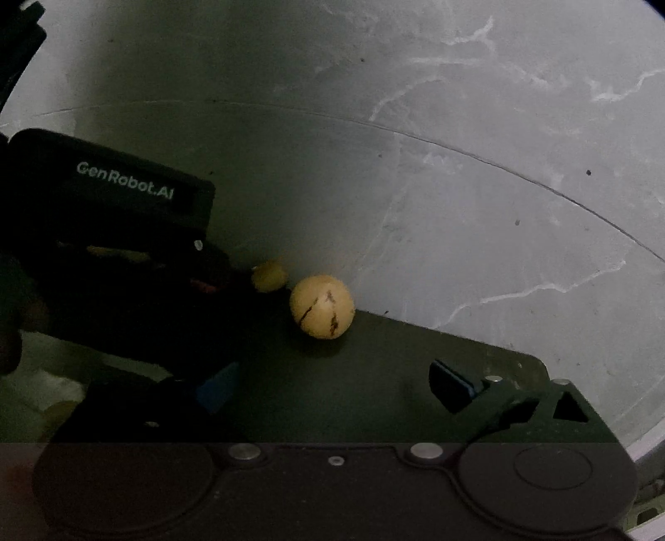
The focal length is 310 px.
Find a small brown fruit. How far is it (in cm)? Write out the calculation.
Position in the image: (322, 303)
Edges: (307, 277), (337, 337)
Span in the image = sqrt((337 - 307)^2 + (337 - 277)^2) = 67 px
Real span: about 4.4 cm
Depth = focal length * real span / span in the image = 310 * 4.4 / 67 = 20.4 cm
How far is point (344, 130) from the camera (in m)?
0.173
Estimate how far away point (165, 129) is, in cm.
19.1
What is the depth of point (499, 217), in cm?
17.9
